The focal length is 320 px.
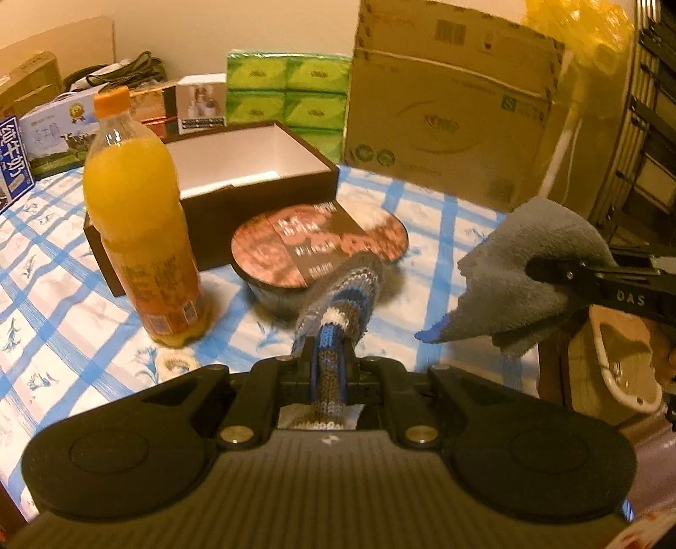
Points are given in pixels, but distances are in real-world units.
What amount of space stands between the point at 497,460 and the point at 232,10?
1.503 m

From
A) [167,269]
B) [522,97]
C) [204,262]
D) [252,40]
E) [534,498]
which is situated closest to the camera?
[534,498]

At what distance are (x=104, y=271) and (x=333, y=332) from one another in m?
0.348

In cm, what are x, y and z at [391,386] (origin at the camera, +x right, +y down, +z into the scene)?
(1.8, 3.4, 8.4)

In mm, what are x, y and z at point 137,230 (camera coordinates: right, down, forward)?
(-157, -30, 222)

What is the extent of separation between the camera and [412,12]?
0.421m

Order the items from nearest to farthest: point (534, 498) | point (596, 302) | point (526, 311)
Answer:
point (534, 498), point (596, 302), point (526, 311)

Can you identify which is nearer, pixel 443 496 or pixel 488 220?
pixel 443 496

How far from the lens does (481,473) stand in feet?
0.144

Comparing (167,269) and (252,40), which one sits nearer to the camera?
(167,269)

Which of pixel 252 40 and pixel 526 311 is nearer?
pixel 526 311

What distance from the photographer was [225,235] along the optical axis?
39.0 cm

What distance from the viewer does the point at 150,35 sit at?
1.086m

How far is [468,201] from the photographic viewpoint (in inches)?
24.76

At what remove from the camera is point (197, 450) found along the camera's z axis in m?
0.051

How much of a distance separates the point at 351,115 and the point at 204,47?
1028mm

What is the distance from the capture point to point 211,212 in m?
0.357

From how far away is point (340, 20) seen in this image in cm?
89.0

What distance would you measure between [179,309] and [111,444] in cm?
27.1

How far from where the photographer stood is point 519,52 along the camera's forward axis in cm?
39.0

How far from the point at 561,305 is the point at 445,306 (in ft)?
0.729

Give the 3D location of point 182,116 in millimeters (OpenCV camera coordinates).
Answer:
(-353, -362, 636)

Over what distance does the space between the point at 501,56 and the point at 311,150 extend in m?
0.398
